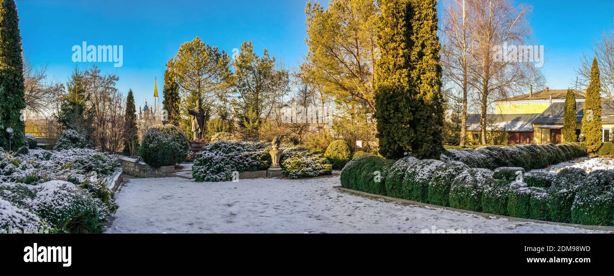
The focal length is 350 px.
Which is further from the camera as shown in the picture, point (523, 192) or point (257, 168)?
point (257, 168)

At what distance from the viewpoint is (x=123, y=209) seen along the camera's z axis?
6660mm

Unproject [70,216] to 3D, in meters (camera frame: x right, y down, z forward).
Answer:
(-2.80, 0.93, 4.14)

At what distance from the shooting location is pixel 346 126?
17078 millimetres

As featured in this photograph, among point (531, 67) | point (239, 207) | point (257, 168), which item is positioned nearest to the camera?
point (239, 207)

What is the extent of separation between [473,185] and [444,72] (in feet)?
55.9

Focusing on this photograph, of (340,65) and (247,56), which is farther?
(247,56)

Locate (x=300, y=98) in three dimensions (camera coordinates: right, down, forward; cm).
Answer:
(-46, -283, 2522)

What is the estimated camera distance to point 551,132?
31688mm

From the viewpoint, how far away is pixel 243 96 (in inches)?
1025

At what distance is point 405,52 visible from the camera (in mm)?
9820

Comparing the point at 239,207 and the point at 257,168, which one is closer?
the point at 239,207

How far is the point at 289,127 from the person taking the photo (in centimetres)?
1844

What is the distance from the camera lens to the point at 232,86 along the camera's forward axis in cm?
2645

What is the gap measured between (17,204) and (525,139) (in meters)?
38.6

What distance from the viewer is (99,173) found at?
31.9 ft

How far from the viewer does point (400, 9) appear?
9.90m

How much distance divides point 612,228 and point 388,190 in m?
3.91

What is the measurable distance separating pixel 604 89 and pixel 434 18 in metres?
19.1

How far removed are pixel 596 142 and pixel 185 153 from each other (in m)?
25.0

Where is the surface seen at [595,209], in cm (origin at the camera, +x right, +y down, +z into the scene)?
(415, 103, 502)

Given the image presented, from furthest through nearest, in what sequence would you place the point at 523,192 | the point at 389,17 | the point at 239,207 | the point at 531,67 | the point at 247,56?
1. the point at 247,56
2. the point at 531,67
3. the point at 389,17
4. the point at 239,207
5. the point at 523,192
